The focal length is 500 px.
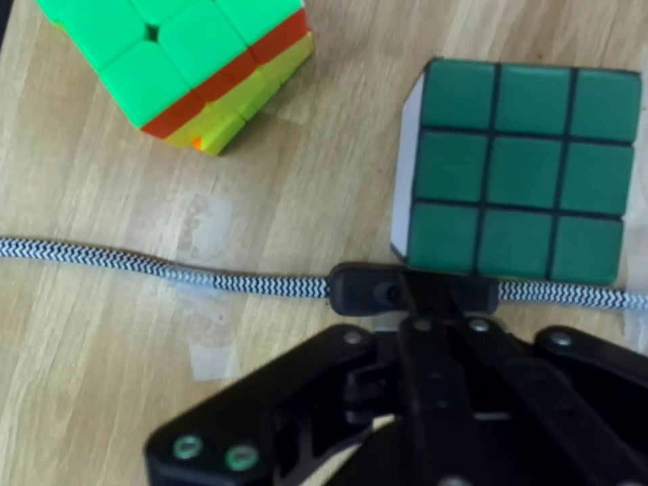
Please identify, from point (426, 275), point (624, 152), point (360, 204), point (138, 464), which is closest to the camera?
point (138, 464)

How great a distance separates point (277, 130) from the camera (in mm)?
183

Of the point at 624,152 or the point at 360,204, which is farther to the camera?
the point at 360,204

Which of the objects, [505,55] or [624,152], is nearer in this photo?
[624,152]

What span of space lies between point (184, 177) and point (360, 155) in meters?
0.066

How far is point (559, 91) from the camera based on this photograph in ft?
0.402

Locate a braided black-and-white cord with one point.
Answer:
(73, 254)

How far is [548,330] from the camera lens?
0.124 m

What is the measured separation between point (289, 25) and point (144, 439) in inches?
6.31

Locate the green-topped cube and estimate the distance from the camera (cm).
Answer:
(521,173), 12.4 cm

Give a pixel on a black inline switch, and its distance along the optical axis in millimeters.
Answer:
[363,290], 170 millimeters

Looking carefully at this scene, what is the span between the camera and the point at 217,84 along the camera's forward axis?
0.136 m

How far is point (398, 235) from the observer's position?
15.1 centimetres

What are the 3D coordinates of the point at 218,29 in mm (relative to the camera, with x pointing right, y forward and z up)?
(-27, 126, 54)

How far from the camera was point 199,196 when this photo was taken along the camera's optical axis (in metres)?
0.187

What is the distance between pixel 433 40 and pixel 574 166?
79mm

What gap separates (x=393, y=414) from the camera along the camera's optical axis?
0.127m

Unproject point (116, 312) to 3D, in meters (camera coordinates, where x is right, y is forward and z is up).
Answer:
(-0.080, 0.192, -0.027)

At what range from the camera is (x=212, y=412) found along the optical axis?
94 mm

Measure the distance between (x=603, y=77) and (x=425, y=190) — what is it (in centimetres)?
5.2
